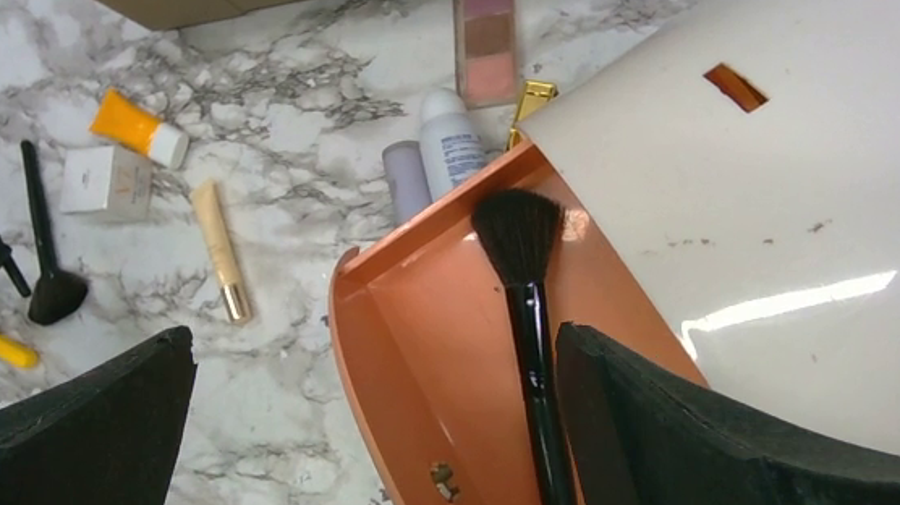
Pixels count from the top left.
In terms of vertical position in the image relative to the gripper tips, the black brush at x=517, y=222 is further up.
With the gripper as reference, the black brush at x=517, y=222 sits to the right.
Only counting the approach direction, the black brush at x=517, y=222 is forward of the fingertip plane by 9.2 centimeters.
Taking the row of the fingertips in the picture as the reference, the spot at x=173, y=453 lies below it.
